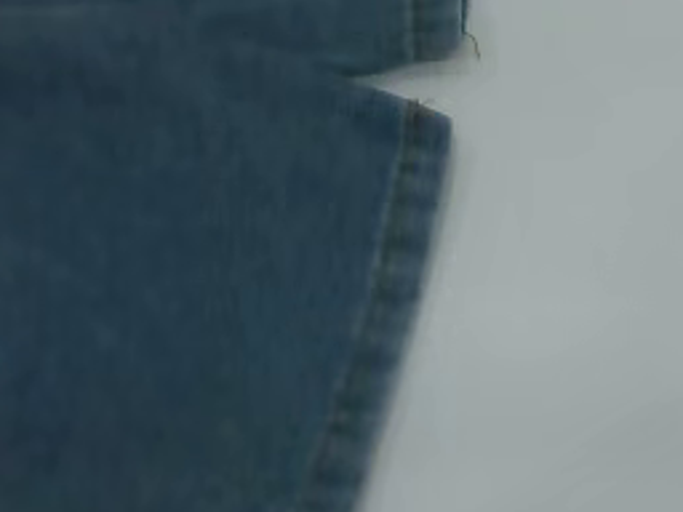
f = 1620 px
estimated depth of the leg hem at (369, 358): 19.1 in
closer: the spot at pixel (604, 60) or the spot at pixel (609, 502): The spot at pixel (609, 502)
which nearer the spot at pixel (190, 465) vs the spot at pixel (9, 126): The spot at pixel (190, 465)
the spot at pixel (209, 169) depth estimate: 20.8 in
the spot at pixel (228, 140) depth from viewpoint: 21.0 in
